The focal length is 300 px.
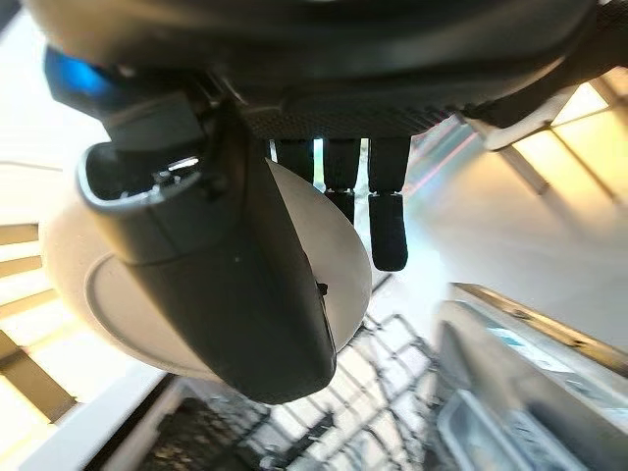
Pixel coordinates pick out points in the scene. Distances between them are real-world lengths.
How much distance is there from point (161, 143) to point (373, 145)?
9.4 cm

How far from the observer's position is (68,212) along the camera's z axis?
0.099m

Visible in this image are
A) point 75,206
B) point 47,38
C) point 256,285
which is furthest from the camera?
point 75,206

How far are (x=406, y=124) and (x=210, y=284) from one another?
2.49 inches

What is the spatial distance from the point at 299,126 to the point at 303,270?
36 mm

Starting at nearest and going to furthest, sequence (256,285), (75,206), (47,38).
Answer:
(47,38), (256,285), (75,206)

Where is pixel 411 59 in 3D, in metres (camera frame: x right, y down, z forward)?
(0.015, -0.029, 0.046)

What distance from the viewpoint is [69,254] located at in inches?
4.07

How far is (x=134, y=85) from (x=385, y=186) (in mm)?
112

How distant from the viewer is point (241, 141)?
0.176 feet

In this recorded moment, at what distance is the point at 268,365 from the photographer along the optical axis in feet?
0.260

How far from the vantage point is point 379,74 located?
50mm

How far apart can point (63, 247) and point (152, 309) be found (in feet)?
0.121

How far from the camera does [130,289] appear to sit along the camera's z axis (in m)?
0.114

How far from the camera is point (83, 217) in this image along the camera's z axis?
97 millimetres

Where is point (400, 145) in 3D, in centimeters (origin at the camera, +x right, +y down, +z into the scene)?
(3.7, -4.2, 12.4)

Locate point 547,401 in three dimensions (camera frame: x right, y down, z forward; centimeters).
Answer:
(18.1, 12.0, 22.9)

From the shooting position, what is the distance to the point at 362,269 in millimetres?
135

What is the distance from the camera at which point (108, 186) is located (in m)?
0.052

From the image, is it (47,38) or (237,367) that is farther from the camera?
(237,367)

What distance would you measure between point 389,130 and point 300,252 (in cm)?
4.1

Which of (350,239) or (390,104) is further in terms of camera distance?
(350,239)

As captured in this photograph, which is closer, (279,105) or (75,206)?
(279,105)
